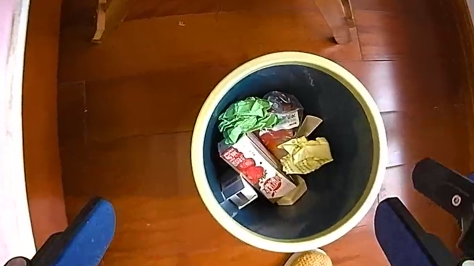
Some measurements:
Which object would measure longer with a ruler, the green paper located at (252, 114) or the round bin located at (342, 191)? Answer in JSON. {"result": "round bin"}
So in this shot, is the green paper located at (252, 114) right or left of the round bin located at (342, 191)? Answer in JSON. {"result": "left"}
Up or down: where is the green paper located at (252, 114) in the image relative to the round bin located at (342, 191)? Answer in JSON. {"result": "up"}
